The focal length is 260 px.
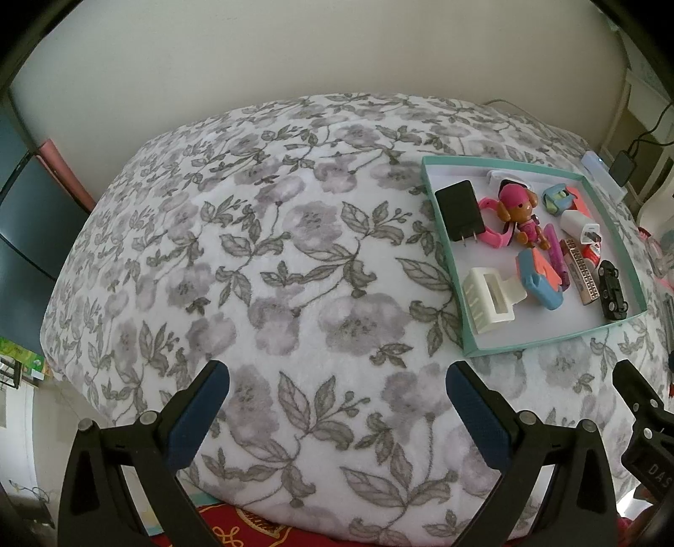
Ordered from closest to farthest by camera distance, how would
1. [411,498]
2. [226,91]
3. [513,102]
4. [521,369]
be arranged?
[411,498] < [521,369] < [513,102] < [226,91]

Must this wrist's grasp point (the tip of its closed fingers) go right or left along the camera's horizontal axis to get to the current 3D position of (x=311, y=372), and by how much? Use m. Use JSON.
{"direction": "left", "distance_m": 0.021}

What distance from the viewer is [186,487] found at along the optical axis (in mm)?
168

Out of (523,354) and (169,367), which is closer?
(523,354)

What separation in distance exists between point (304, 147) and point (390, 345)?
0.309 meters

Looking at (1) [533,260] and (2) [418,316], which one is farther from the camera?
(2) [418,316]

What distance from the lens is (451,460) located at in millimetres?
159

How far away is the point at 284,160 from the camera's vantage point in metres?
0.343

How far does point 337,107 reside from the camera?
0.409 meters

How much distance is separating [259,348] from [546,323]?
27.9 centimetres

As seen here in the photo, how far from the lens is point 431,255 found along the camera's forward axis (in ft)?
0.801

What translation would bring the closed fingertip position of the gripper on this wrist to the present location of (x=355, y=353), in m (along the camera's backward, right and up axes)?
(-0.083, 0.017, -0.020)

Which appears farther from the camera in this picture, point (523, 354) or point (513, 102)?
point (513, 102)

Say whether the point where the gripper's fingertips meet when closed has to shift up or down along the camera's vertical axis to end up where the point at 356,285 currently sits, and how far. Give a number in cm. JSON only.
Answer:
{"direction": "up", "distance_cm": 3.8}

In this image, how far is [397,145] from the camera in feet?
1.082

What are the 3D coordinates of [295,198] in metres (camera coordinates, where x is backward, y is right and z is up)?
(-0.305, -0.050, 0.112)

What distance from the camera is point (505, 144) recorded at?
1.016ft

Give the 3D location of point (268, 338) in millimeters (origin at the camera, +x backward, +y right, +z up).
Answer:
(-231, -62, -46)

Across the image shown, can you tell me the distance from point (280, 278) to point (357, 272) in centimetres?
7.7

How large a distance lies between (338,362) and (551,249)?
0.258 metres

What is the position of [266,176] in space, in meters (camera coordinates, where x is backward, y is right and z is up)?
(-0.334, -0.099, 0.160)

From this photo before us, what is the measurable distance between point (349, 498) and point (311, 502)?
0.032 m

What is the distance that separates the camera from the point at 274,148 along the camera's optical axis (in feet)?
1.212

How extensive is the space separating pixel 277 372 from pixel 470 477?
0.193 metres

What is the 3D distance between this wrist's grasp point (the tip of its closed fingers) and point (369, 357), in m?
0.088

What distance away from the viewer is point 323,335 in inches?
8.85

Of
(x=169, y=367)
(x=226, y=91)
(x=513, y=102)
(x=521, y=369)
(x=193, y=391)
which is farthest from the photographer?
(x=226, y=91)
